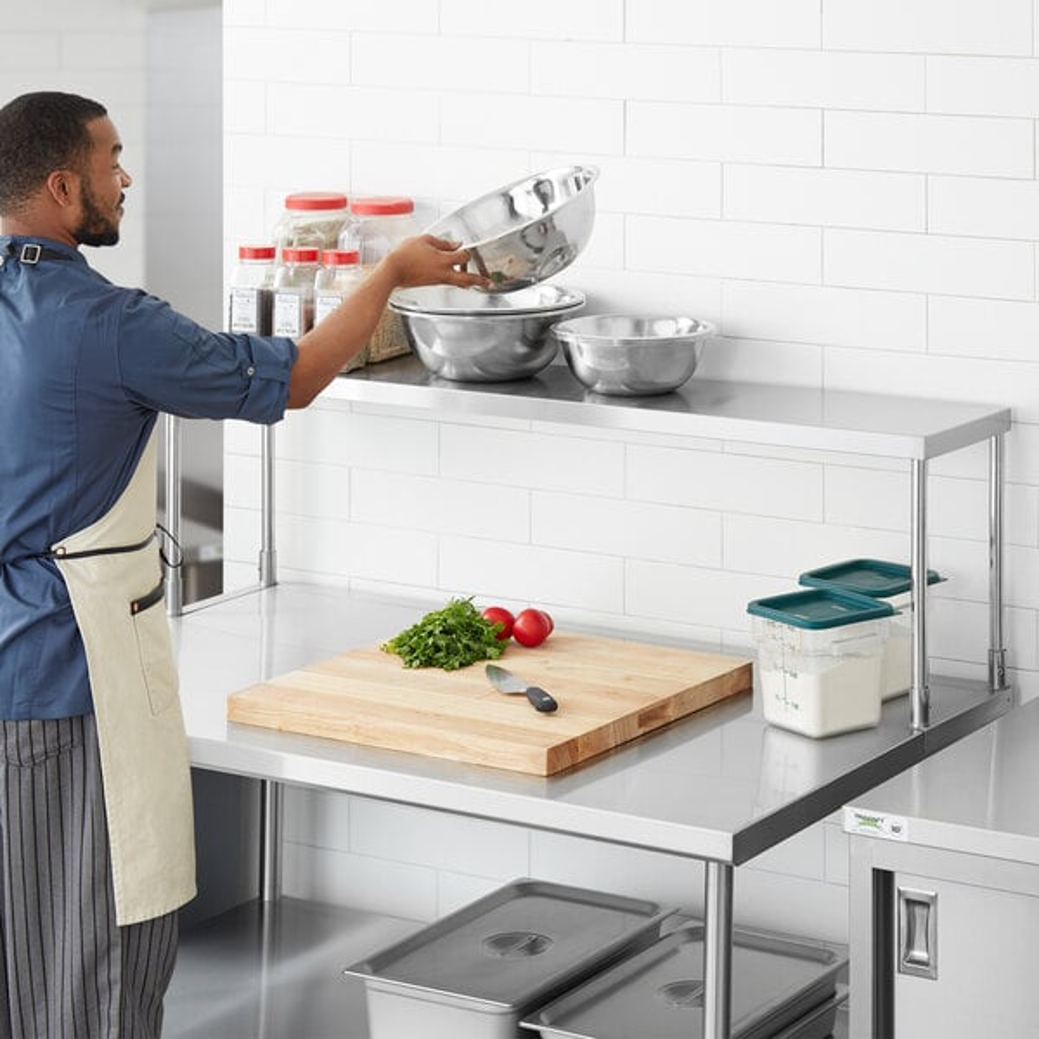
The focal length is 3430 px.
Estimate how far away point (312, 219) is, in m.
5.596
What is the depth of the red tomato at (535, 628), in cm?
527.5
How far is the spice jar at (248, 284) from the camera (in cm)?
549.0
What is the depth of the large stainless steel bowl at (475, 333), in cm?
526.6
